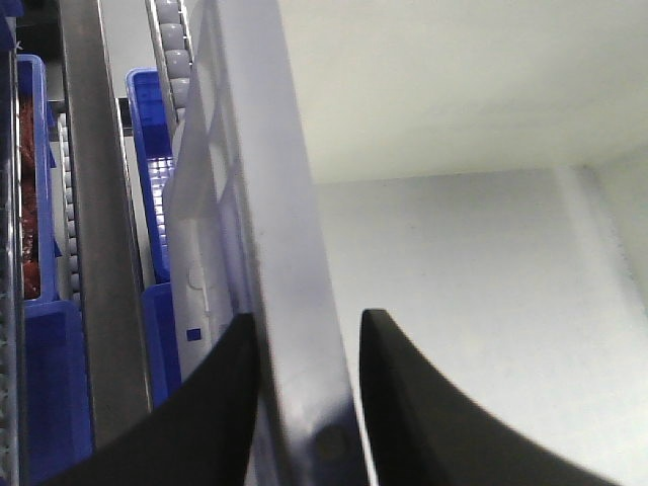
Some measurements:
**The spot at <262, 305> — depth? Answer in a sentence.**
In camera coordinates, the spot at <262, 305> has a depth of 99 mm.

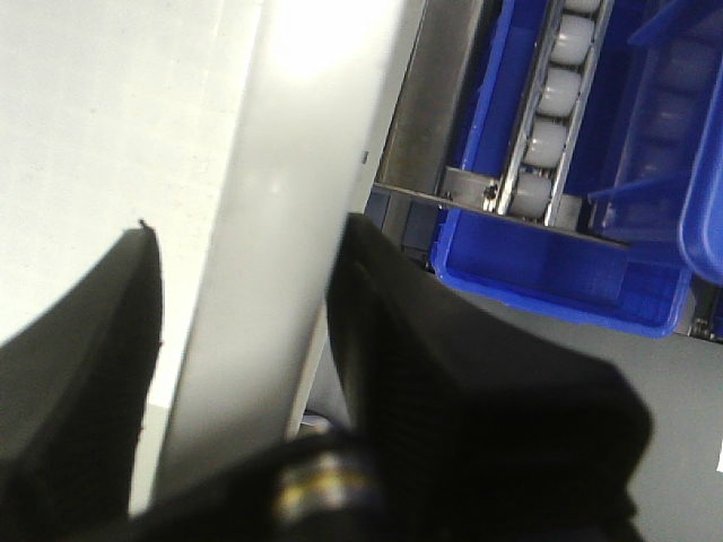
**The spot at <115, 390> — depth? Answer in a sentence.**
In camera coordinates, the spot at <115, 390> has a depth of 84 mm.

